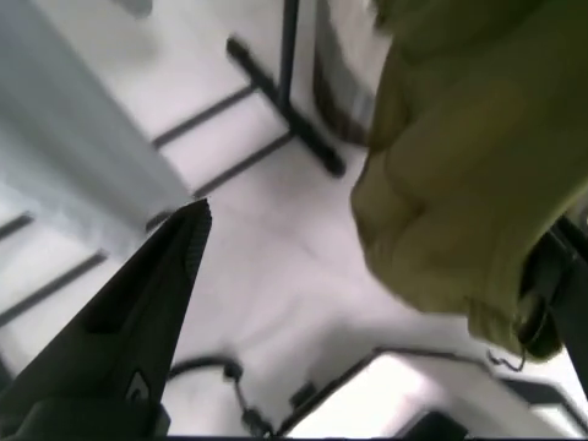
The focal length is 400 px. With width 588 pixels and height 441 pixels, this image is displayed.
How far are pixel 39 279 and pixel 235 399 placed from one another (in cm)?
41.8

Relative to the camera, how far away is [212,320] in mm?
759

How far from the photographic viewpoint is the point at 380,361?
1.631 feet

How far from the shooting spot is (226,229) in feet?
2.668

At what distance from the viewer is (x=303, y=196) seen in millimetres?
844

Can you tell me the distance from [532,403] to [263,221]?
1.817 feet

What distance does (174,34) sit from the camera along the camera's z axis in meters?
0.936

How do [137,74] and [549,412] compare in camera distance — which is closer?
[549,412]

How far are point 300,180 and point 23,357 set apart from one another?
0.593 meters

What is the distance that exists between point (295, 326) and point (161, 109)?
1.762 feet

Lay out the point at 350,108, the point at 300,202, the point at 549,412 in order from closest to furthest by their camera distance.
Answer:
the point at 549,412 → the point at 350,108 → the point at 300,202

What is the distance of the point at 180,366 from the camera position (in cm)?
73.3

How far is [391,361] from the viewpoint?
496 mm

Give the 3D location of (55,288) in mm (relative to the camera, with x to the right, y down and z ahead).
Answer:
(-431, 124, 758)

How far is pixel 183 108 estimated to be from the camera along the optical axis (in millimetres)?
881

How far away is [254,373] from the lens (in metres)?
0.734

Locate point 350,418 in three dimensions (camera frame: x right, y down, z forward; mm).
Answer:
(71, 244, 484)

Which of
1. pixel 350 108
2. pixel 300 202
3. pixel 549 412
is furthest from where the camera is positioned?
pixel 300 202

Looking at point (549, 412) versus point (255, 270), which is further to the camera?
point (255, 270)

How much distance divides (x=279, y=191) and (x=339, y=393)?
0.457 meters

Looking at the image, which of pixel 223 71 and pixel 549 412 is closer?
pixel 549 412

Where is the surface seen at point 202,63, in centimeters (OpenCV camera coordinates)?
(-20.4, -35.6, 91.8)

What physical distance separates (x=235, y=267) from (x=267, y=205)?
14.4 centimetres
